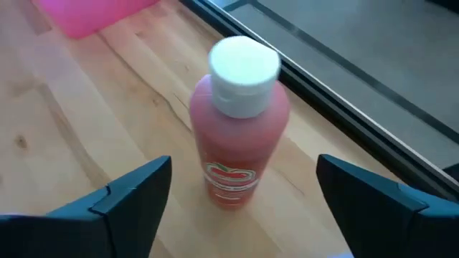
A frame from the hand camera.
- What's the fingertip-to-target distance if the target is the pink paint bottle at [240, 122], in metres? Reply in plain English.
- Measured from the fingertips, the pink paint bottle at [240, 122] is 0.023 m away.
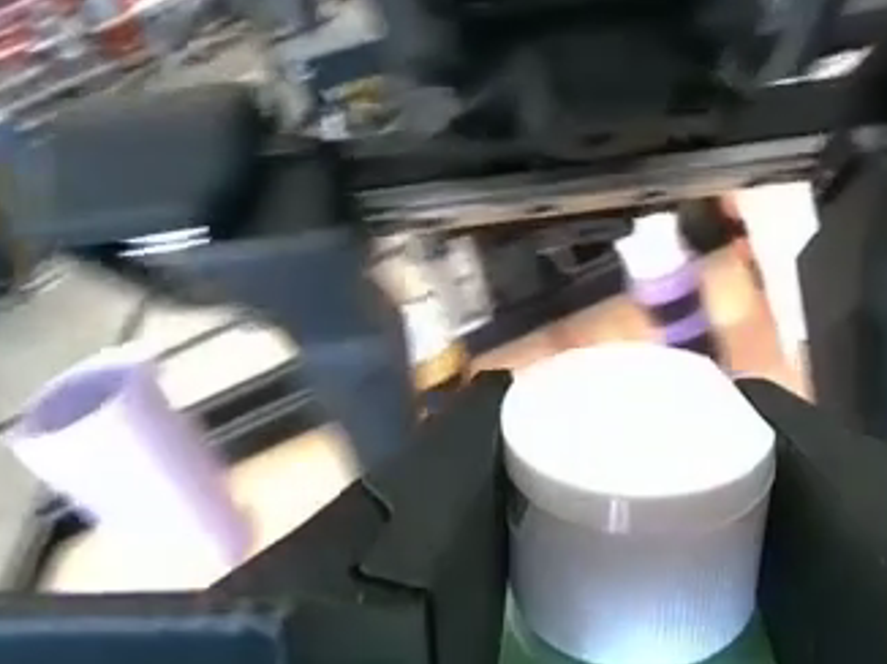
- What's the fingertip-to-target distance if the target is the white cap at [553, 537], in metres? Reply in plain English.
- Measured from the fingertips, the white cap at [553, 537] is 0.029 m away.
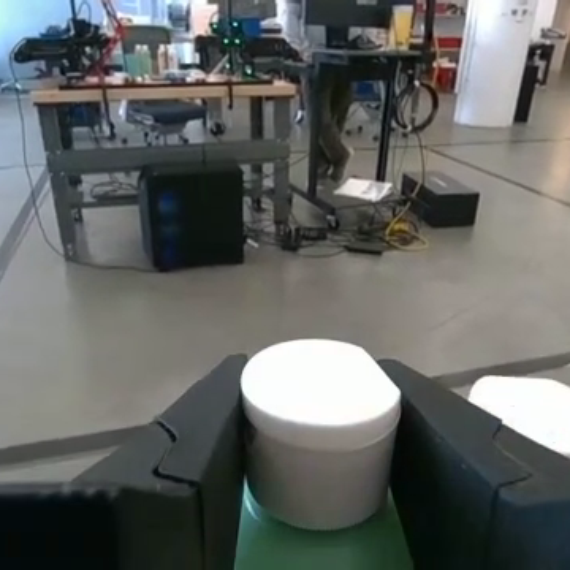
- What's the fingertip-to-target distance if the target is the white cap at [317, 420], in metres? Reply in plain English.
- Measured from the fingertips, the white cap at [317, 420] is 0.033 m away.
